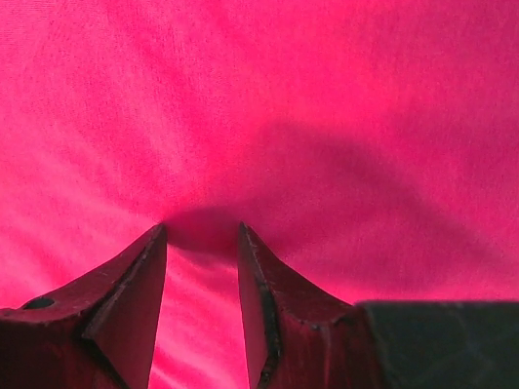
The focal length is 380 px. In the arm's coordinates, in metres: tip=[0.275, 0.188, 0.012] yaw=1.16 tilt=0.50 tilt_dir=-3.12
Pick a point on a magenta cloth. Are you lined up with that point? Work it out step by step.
Magenta cloth: at (325, 101)
Going straight down, the gripper lands at: (200, 235)
Error right in the image: about 0.040 m
Error up in the image: about 0.053 m
Image right, in the arm's axes = (cos(yaw), sin(yaw)) = (cos(1.16), sin(1.16)) = (0.399, 0.917)
Image up, in the arm's axes = (-sin(yaw), cos(yaw)) = (-0.917, 0.399)
Move = error right * image right + error up * image up = 0.040 * (0.399, 0.917) + 0.053 * (-0.917, 0.399) = (-0.033, 0.058) m
Goal = tip + move = (0.275, 0.188) + (-0.033, 0.058) = (0.242, 0.246) m
Distance to move = sqrt((-0.033)^2 + 0.058^2) = 0.067 m
Lined up (within 0.02 m)? 0.067 >= 0.02, so no
